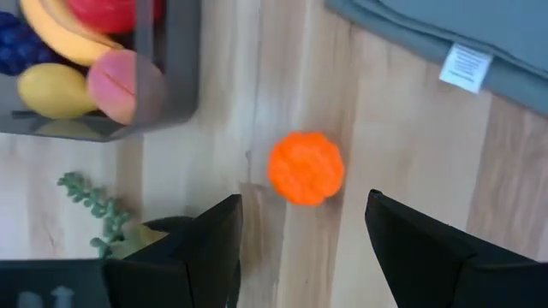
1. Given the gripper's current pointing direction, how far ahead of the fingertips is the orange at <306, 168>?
~6.7 centimeters
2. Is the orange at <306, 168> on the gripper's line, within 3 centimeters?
Yep
